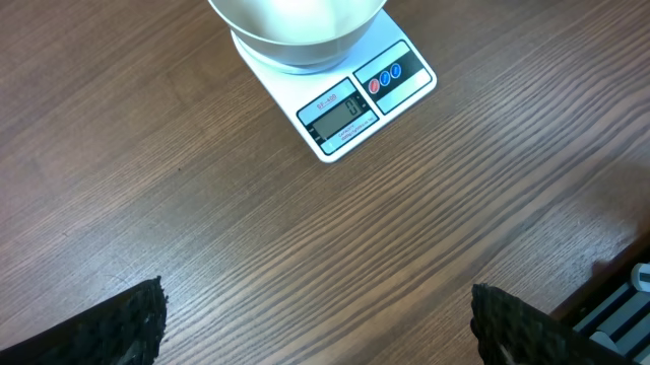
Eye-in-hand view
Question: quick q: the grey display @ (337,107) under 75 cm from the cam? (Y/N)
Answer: Y.

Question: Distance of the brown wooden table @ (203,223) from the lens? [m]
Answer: 0.33 m.

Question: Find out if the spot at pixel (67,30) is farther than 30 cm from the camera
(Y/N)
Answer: Y.

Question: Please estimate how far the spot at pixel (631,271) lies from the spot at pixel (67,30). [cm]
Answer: 65 cm.

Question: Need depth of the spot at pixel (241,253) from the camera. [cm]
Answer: 33 cm.

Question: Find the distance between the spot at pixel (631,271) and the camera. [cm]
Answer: 33 cm.

